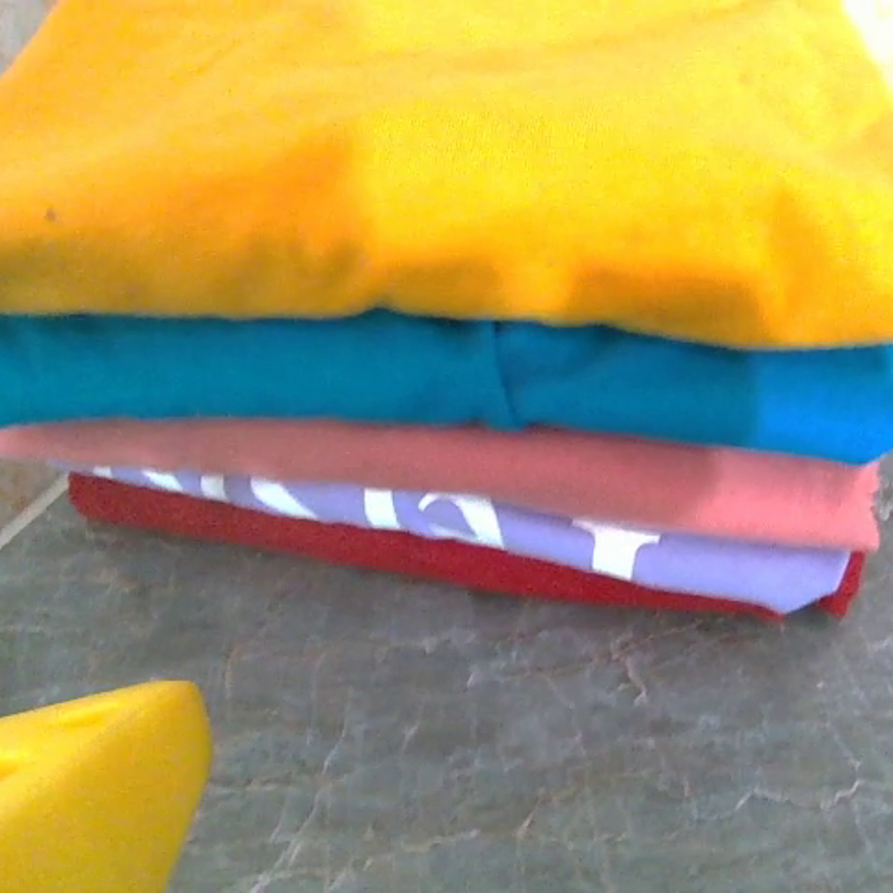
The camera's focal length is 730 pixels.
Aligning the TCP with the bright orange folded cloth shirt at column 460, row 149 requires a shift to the left.
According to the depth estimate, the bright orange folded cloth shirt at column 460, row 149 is 13.0 centimetres from the camera.
